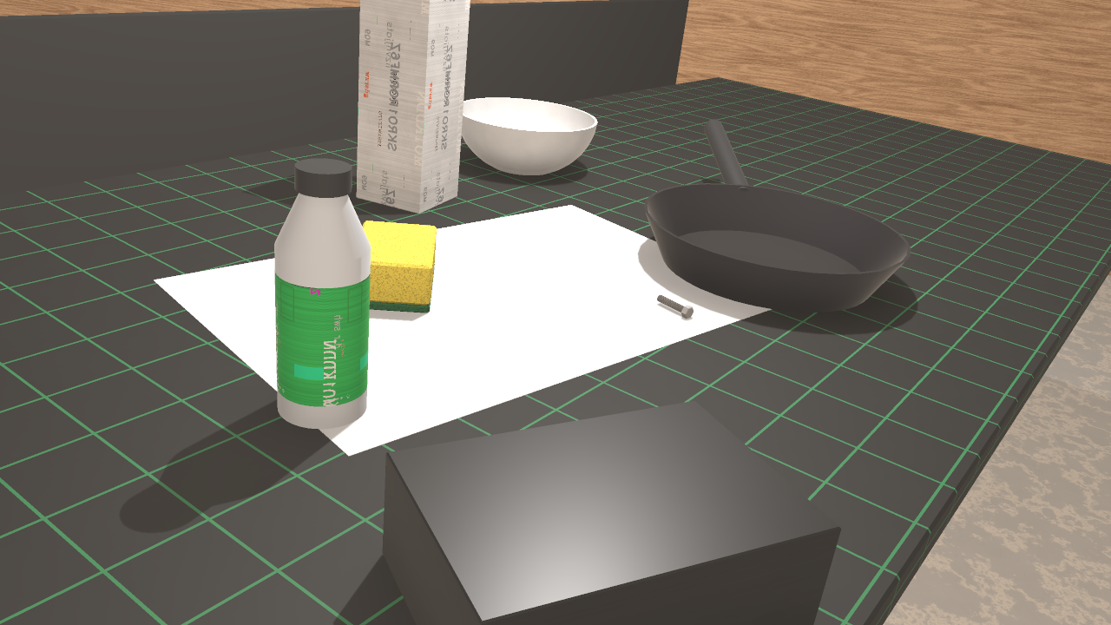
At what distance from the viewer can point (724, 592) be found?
38.4 cm

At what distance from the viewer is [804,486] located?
1.752 feet

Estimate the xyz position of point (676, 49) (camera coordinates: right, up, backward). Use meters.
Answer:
(0.246, 0.534, -1.872)

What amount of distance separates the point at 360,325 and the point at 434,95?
1.312 feet

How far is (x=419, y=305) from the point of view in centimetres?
68.9

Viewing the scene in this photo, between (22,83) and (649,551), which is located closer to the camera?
(649,551)

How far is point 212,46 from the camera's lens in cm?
104.8

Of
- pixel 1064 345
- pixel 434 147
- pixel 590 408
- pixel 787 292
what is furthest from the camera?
pixel 1064 345

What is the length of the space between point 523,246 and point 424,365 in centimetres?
25.5

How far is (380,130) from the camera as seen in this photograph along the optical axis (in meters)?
0.880

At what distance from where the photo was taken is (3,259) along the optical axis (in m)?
0.698

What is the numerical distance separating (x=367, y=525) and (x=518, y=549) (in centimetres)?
12.4

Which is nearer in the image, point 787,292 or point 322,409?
point 322,409

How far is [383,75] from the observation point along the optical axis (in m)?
0.859

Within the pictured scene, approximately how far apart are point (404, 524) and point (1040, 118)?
319.4 centimetres

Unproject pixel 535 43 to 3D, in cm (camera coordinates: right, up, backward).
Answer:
(-3.2, 44.0, -150.8)

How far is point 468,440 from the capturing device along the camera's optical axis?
1.422ft
